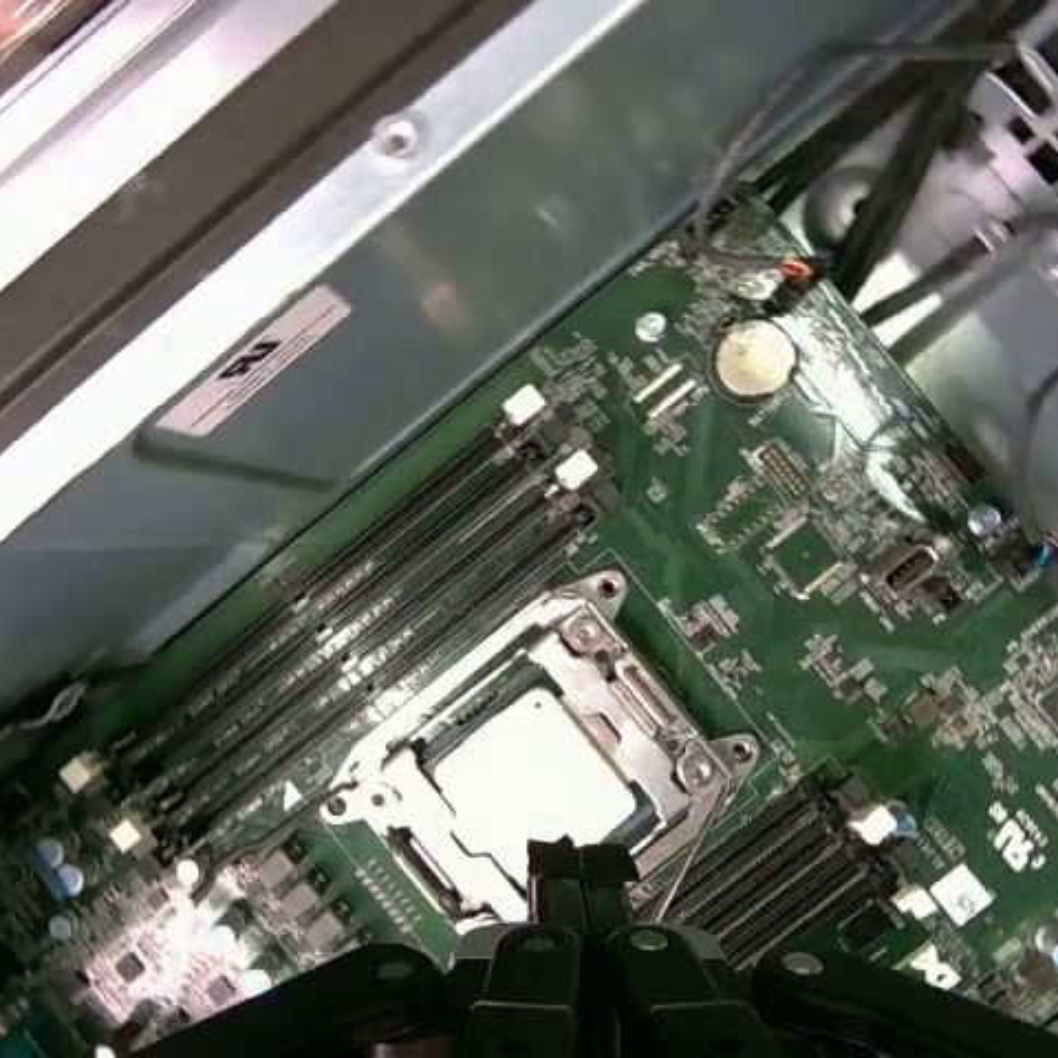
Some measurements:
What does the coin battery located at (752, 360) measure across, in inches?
About 0.8 in
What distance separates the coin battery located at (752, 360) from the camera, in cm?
About 22.4 cm
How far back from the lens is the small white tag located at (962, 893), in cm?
About 22.9 cm
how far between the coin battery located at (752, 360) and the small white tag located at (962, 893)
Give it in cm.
About 15.2 cm
